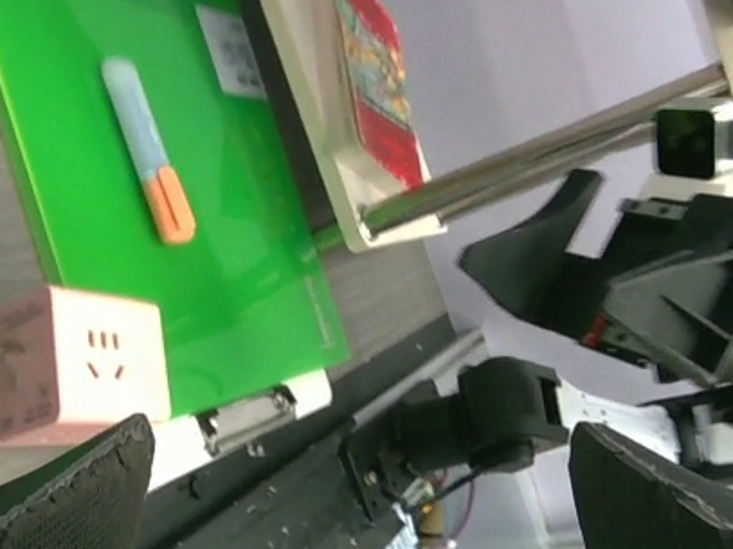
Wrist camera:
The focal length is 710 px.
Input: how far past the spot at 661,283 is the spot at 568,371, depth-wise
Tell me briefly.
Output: 21.8 inches behind.
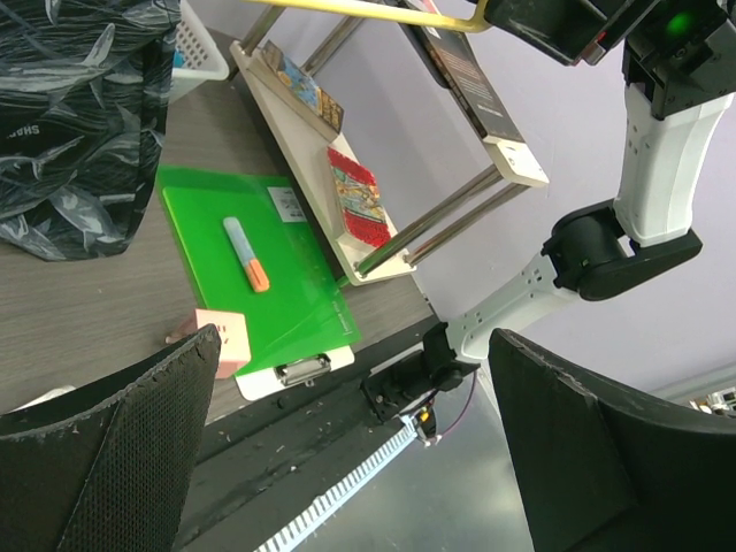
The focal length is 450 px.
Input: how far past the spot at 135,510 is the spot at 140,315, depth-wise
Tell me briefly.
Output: 16.0 inches behind.
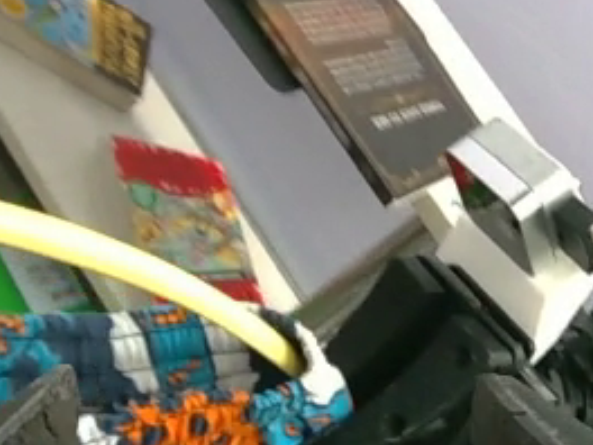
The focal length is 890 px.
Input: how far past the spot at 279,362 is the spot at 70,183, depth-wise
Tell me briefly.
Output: 18.9 inches behind.
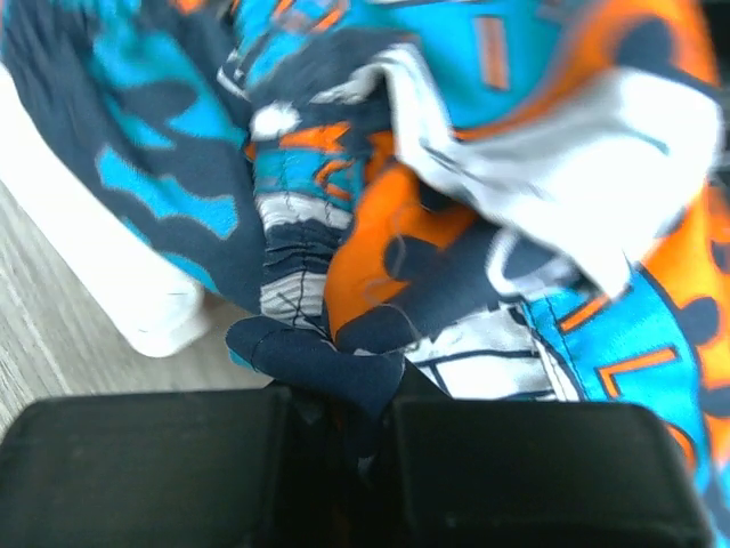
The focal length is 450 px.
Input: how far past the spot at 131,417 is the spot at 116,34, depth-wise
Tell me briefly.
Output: 4.5 inches behind.
